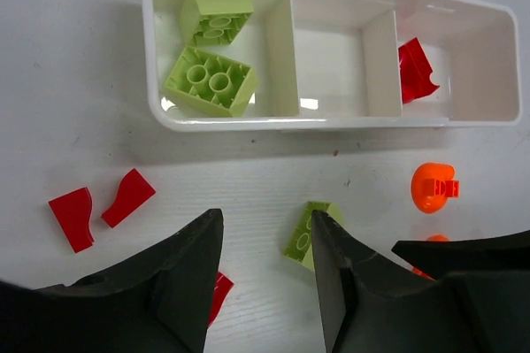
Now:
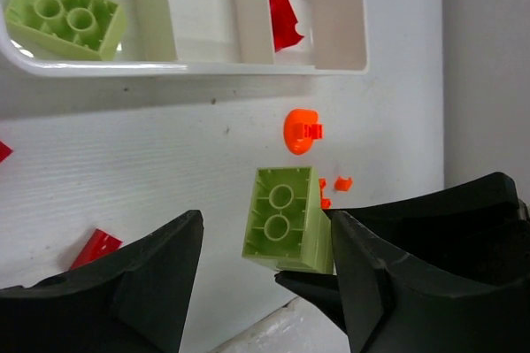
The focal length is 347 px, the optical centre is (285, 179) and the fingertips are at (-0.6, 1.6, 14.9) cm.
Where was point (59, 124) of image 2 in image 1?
[194, 170]
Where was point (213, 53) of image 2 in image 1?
[337, 107]
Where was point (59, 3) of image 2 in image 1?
[205, 70]
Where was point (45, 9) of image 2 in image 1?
[194, 75]
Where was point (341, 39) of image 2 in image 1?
[486, 87]
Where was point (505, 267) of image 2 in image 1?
out of view
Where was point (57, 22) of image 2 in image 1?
[201, 85]
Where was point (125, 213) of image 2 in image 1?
[240, 256]
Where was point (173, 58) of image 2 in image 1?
[296, 113]
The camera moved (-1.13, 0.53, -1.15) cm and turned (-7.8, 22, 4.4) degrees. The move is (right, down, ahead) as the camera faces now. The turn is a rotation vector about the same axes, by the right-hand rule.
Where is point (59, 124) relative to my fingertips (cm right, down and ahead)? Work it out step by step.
In image 1: (194, 170)
Lens distortion: small, but the point shifts too little to triangulate reliably
Depth ≈ 19.9 cm
Right of the camera = (x - centre x) · depth / focal length = (59 - 285) · 19.9 / 347 = -13.0 cm
Down from the camera = (y - centre y) · depth / focal length = (124 - 179) · 19.9 / 347 = -3.2 cm
From the fingertips = (right, down, depth) - fingertips = (-13.0, -3.2, 19.9) - (-0.6, 1.6, 14.9) = (-12.4, -4.8, 5.0) cm
If I closed now, would that point be between the fingertips? no
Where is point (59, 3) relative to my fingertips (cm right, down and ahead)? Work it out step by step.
In image 1: (205, 70)
Lens distortion: small
With the camera's turn undone = (205, 70) rotated by (7.8, -22, -4.4) degrees = (18, 1)
Disparity in x = 18 - 59 = -41 px
Pixels from centre = 18 - 285 = -267 px
Depth = (focal length · move right - pixels from centre · move ahead) / disparity = (347 · (-1.13) - (-267) · (-1.15)) / (-41) = (-392.11 - 307.05) / (-41) = -699.16 / (-41) = 17.1 cm
Right of the camera ≈ -11.3 cm
Down from the camera ≈ -8.9 cm
From the fingertips = (right, down, depth) - fingertips = (-11.3, -8.9, 17.1) - (-0.6, 1.6, 14.9) = (-10.7, -10.5, 2.2) cm
If I closed now, would that point be between the fingertips? no
